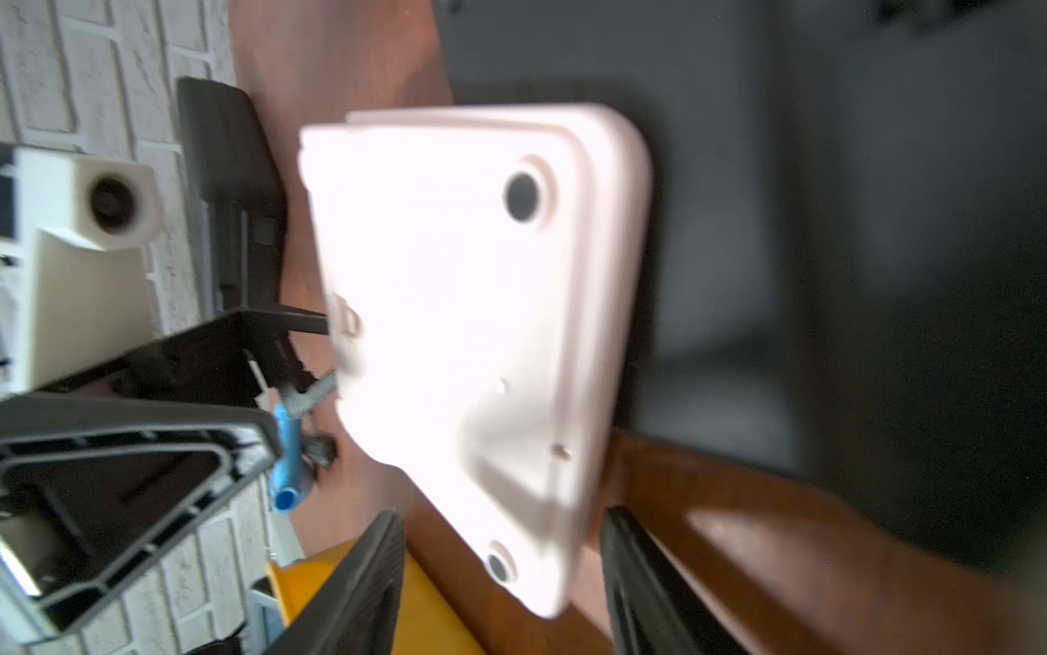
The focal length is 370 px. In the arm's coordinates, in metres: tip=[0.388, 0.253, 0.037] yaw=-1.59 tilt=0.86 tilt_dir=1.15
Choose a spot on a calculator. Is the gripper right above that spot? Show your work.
Calculator: at (482, 340)
Where the gripper would land: (520, 522)
Offset right in the image ≈ -0.007 m
Offset up in the image ≈ 0.046 m
Image right, in the arm's axes = (cos(yaw), sin(yaw)) = (cos(-1.59), sin(-1.59)) = (-0.019, -1.000)
Image up, in the arm's axes = (-sin(yaw), cos(yaw)) = (1.000, -0.019)
Move = offset right × image right + offset up × image up = -0.007 × (-0.019, -1.000) + 0.046 × (1.000, -0.019) = (0.046, 0.006) m
New position = tip + move = (0.388, 0.253) + (0.046, 0.006) = (0.434, 0.259) m
Length of the move = √(0.046² + 0.006²) = 0.046 m
Lined up (within 0.02 m)? 0.046 ≥ 0.02, so no
